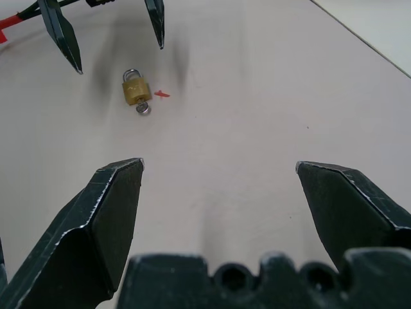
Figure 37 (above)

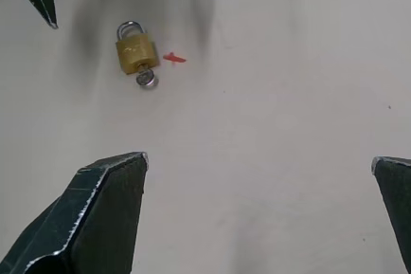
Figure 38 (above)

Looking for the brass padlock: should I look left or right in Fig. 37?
left
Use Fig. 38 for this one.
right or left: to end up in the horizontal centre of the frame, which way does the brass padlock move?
right
